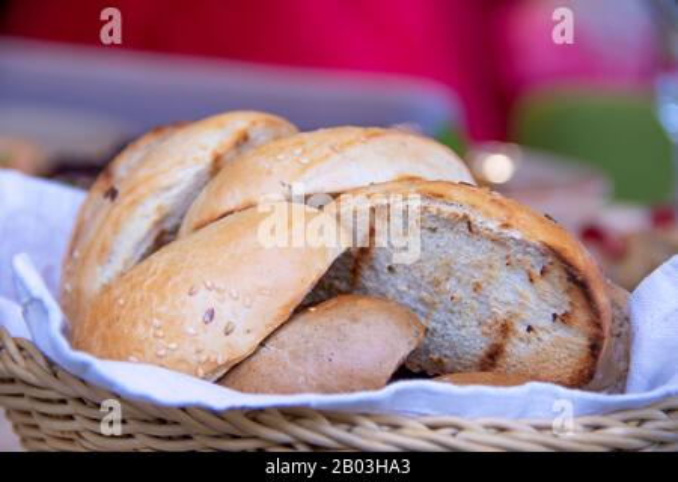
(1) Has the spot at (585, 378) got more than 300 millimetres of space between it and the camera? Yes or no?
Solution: Yes
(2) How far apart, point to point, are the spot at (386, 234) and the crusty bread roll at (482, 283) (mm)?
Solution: 41 millimetres
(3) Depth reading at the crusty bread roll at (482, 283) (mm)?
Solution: 569 millimetres
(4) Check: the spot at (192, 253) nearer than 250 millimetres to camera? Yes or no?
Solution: No
